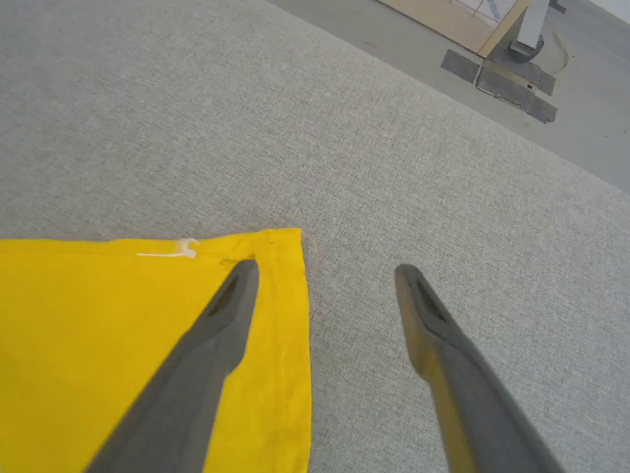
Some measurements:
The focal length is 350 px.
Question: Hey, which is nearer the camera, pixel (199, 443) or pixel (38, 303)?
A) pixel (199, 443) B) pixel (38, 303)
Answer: A)

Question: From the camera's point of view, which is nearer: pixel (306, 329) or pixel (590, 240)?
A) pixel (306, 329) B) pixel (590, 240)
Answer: A)

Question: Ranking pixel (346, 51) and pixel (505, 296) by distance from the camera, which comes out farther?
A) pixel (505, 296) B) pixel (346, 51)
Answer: B)

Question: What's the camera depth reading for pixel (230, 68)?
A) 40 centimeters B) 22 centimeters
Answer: B)

